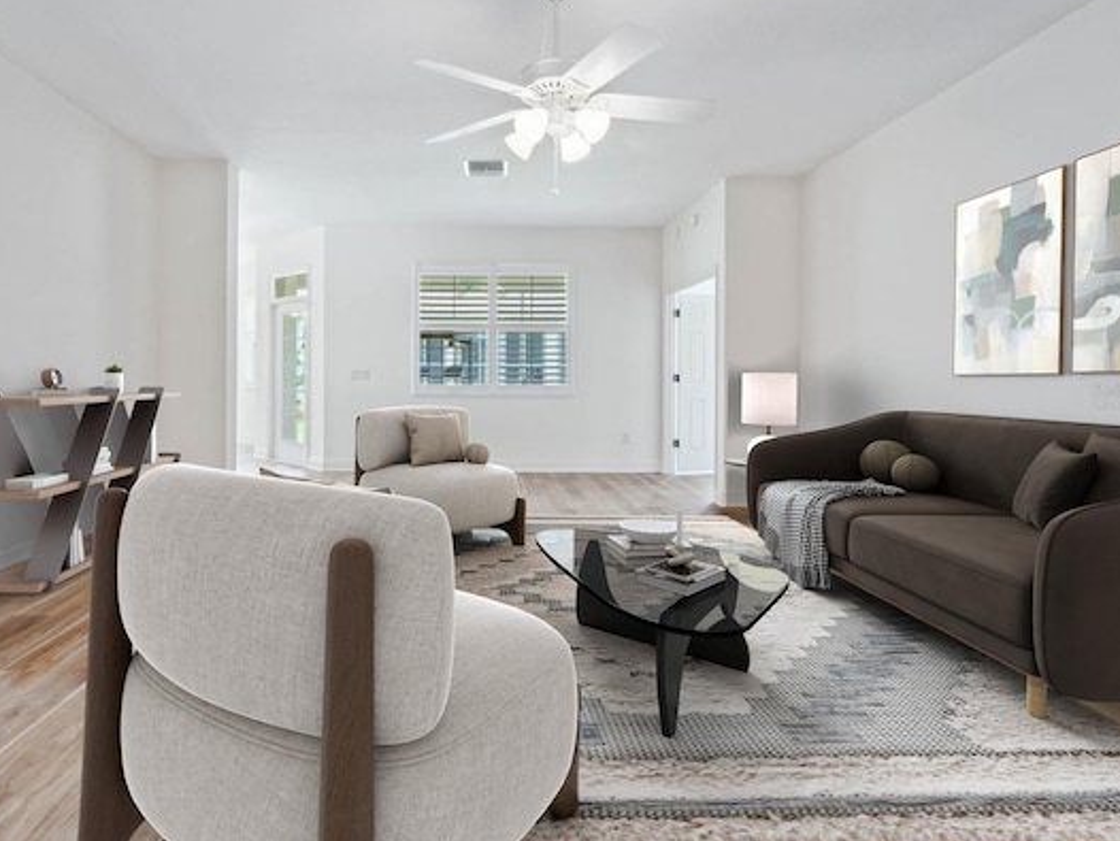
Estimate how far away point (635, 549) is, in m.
2.461
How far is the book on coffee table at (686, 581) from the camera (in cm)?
219.3
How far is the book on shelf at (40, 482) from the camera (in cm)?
310.7
